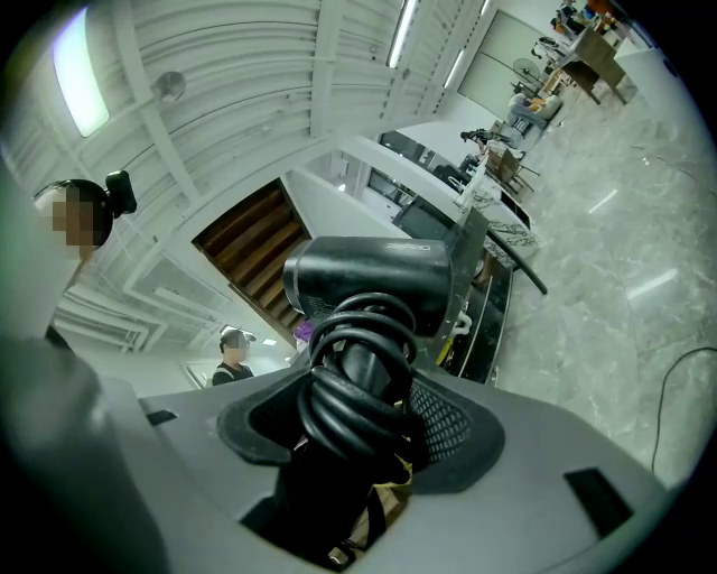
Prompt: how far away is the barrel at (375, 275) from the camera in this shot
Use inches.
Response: 4.2 in.

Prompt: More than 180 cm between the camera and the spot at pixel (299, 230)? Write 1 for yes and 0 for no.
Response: 1

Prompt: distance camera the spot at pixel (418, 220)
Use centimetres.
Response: 181.7 cm.

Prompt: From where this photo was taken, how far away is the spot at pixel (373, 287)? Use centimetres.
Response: 10.7 cm.

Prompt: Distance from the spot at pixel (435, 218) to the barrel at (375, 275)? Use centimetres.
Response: 221.3 cm.

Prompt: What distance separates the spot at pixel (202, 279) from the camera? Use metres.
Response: 1.596 m.

